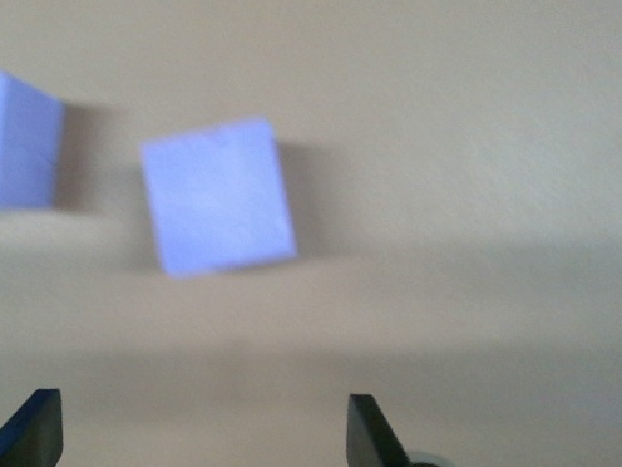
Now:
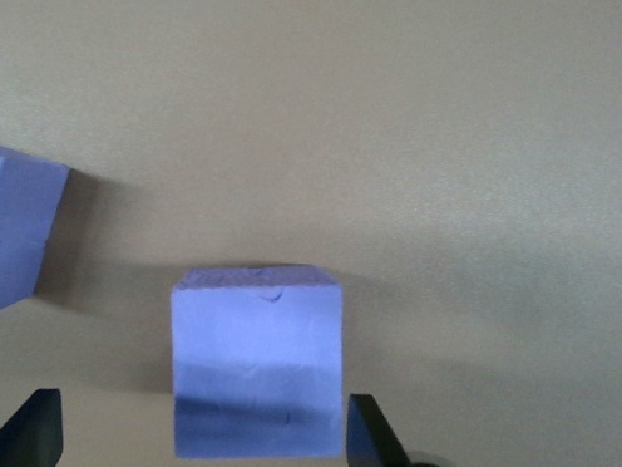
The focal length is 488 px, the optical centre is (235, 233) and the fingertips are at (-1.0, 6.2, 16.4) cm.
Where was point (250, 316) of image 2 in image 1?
[206, 160]
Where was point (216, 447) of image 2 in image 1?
[197, 259]
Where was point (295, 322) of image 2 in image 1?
[241, 156]
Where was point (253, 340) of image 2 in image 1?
[212, 176]
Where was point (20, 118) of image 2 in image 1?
[25, 69]
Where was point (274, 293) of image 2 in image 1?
[221, 137]
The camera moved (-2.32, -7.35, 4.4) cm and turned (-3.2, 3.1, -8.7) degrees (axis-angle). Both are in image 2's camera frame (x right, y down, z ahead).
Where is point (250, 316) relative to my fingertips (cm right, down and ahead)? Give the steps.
In image 1: (206, 160)
Lens distortion: small
Corrected for the turn = (206, 160) rotated by (3.2, -3.1, 8.7) degrees = (193, 126)
Shift in y = 126 − 316 = -190 px
Pixels from centre = 126 − 233 = -107 px
Depth = (focal length × move down − pixels from centre × move ahead) / shift = (488 × (-7.35) − (-107) × 4.4) / (-190) = (-3586.8 − (-470.8)) / (-190) = -3116 / (-190) = 16.4 cm
Right of the camera = (x − centre x) × depth / focal length = (250 − 235) × 16.4 / 488 = 0.5 cm
Down from the camera = (y − centre y) × depth / focal length = (316 − 233) × 16.4 / 488 = 2.8 cm
Offset = (right, down, depth) − fingertips = (0.5, 2.8, 16.4) − (-1.0, 6.2, 16.4) = (1.5, -3.4, 0.0) cm
If I closed now, would that point be between the fingertips? no
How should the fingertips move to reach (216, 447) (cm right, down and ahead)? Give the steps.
In image 1: (197, 259)
Lens distortion: small
Corrected for the turn = (197, 259) rotated by (3.2, -3.1, 8.7) degrees = (169, 224)
Shift in y = 224 − 447 = -223 px
Pixels from centre = 224 − 233 = -9 px
Depth = (focal length × move down − pixels from centre × move ahead) / shift = (488 × (-7.35) − (-9) × 4.4) / (-223) = (-3586.8 − (-39.6)) / (-223) = -3547.2 / (-223) = 15.9 cm
Right of the camera = (x − centre x) × depth / focal length = (216 − 235) × 15.9 / 488 = -0.6 cm
Down from the camera = (y − centre y) × depth / focal length = (447 − 233) × 15.9 / 488 = 7.0 cm
Offset = (right, down, depth) − fingertips = (-0.6, 7.0, 15.9) − (-1.0, 6.2, 16.4) = (0.4, 0.8, -0.5) cm
If I closed now, would that point be between the fingertips? yes
